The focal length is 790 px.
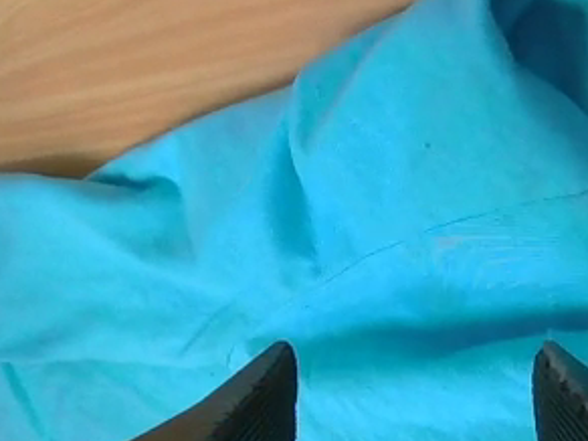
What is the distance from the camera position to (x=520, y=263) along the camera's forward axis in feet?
0.738

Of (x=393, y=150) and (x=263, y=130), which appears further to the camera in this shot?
(x=263, y=130)

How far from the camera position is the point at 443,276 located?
0.800 ft

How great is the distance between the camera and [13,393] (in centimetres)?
51.9

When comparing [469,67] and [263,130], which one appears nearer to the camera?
[469,67]

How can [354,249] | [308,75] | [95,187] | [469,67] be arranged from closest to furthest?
[469,67], [308,75], [354,249], [95,187]

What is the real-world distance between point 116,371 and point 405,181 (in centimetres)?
25.5

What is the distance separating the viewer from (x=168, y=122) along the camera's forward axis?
0.309 metres

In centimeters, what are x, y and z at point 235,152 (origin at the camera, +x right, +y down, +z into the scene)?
(-1.9, -2.3, 27.7)

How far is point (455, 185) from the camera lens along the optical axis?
20.9 centimetres

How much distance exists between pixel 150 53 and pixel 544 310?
0.168 metres

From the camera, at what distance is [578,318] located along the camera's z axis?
0.223 m

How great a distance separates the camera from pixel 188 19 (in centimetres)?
27.7

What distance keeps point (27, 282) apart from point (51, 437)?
143mm

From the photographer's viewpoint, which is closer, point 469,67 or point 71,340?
point 469,67

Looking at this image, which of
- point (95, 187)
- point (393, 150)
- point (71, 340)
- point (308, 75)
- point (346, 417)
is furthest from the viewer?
point (71, 340)

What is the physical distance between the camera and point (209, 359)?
1.170 ft

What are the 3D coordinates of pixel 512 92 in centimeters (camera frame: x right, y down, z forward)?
(5.1, -3.0, 17.9)

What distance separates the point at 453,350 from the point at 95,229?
170mm

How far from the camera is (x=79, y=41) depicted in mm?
320

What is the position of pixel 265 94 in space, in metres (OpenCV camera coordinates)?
(-0.009, -0.042, 0.271)

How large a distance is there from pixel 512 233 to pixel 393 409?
85 mm

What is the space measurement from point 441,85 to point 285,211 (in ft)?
0.293
